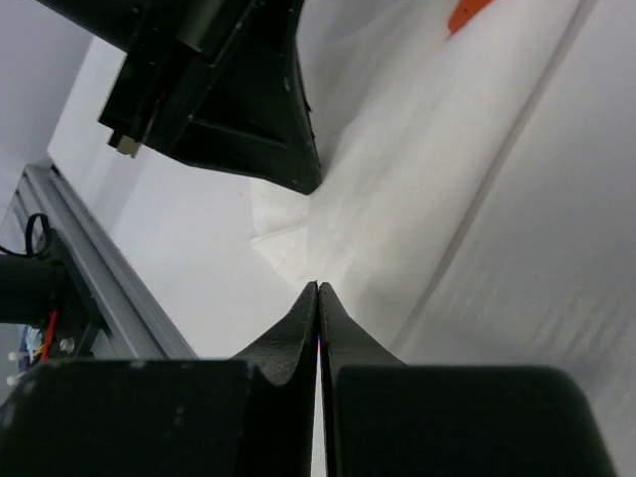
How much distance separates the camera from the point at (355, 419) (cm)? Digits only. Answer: 3.3
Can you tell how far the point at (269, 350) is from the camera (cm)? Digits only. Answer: 8.5
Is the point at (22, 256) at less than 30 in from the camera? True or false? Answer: true
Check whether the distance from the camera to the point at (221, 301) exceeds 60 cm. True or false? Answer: false
